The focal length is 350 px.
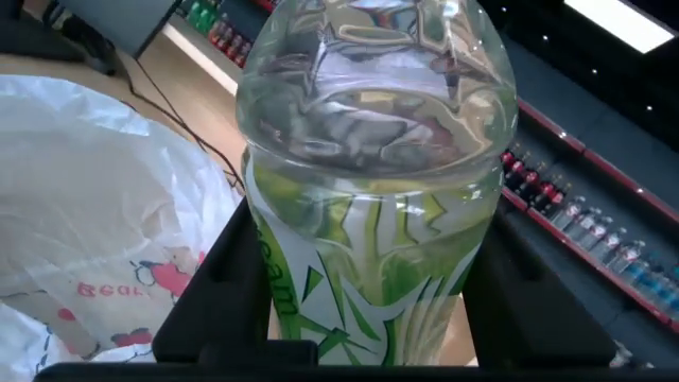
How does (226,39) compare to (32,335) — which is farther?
(226,39)

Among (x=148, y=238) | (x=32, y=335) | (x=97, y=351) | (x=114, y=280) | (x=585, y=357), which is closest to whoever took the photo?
(x=585, y=357)

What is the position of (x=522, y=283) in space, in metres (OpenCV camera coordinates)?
(0.042, 0.021, 0.080)

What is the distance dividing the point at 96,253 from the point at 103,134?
0.12 m

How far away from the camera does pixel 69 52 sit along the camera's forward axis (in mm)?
652

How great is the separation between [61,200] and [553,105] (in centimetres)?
220.6

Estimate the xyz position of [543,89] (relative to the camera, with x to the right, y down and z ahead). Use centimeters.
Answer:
(114.7, -56.2, 196.1)

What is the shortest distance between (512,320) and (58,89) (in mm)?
391

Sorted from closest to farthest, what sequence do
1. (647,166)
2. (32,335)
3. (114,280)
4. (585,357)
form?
(585,357) → (32,335) → (114,280) → (647,166)

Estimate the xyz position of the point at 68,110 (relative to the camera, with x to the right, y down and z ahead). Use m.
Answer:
(-0.244, -0.071, 0.315)

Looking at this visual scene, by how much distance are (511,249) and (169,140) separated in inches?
14.64

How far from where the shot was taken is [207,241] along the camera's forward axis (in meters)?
0.41

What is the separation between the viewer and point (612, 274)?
160.1cm

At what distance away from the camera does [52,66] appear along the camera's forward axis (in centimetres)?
60.7

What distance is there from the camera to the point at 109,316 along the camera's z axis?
0.31 meters

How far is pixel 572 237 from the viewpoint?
1.67m

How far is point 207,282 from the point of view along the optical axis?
0.08 meters

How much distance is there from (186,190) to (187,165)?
0.100ft

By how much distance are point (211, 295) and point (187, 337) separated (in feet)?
0.04

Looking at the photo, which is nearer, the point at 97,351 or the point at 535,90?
the point at 97,351

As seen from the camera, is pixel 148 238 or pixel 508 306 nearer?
pixel 508 306

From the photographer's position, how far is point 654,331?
1.71 meters

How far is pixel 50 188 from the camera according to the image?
1.159ft
